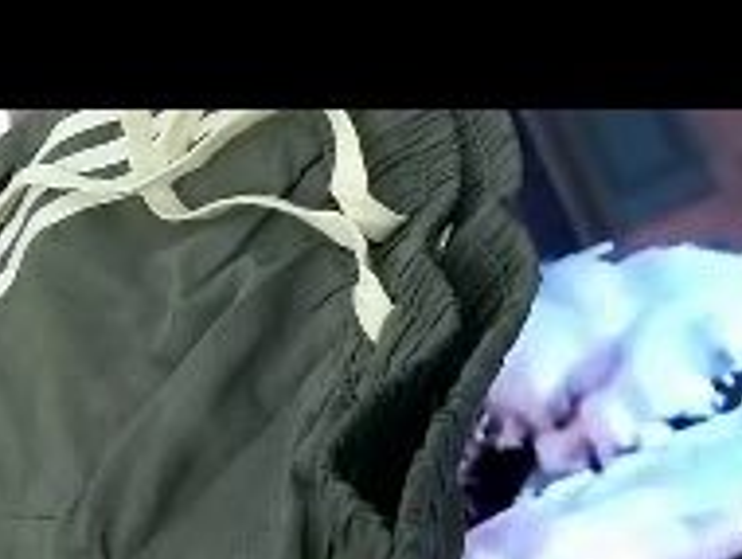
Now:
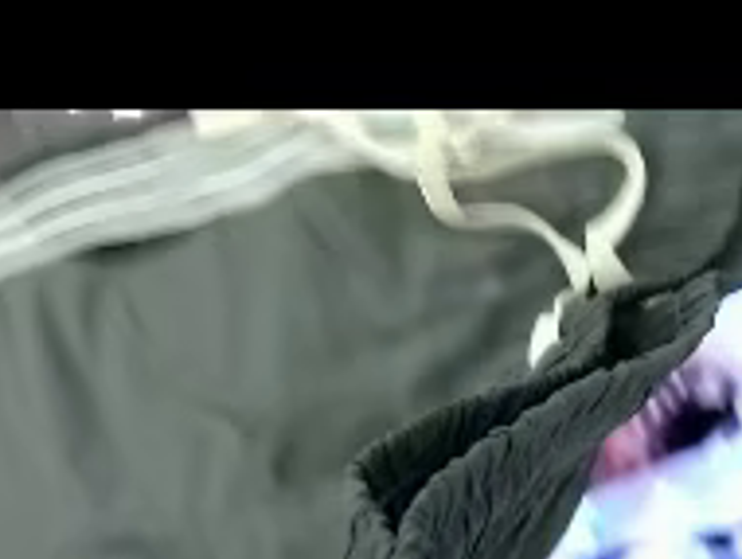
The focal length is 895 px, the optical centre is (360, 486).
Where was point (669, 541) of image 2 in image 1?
out of view
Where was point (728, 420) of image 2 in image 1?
[535, 470]
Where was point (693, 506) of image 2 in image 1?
out of view
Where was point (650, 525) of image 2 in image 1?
out of view
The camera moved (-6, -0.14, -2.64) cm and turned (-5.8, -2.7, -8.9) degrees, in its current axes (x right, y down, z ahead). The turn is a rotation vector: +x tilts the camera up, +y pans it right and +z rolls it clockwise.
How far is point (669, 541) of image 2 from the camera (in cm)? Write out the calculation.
Match in image 1: out of view, so can't triangulate
Estimated depth ≈ 34.6 cm
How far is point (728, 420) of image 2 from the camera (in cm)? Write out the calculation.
Match in image 1: (535, 470)
Lens distortion: small
With the camera's turn undone = (535, 470) rotated by (5.8, 2.7, 8.9) degrees = (588, 410)
Disparity in x = 588 − 728 = -140 px
Pixels from centre = 588 − 360 = 228 px
Depth = (focal length × move right − pixels from centre × move ahead) ÷ disparity = (895 × (-6) − 228 × (-2.64)) ÷ (-140) = (-5370 − (-601.92)) ÷ (-140) = -4768.08 ÷ (-140) = 34.1 cm
